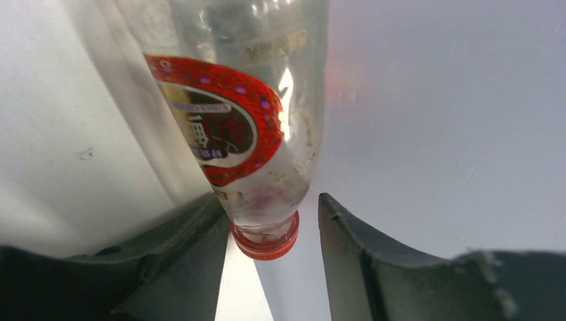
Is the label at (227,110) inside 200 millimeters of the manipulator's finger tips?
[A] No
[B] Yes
[B] Yes
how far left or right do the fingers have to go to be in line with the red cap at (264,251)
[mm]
Left 2 millimeters.
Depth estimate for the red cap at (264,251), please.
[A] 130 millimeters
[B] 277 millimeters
[A] 130 millimeters
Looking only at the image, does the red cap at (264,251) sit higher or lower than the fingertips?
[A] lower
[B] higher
[A] lower
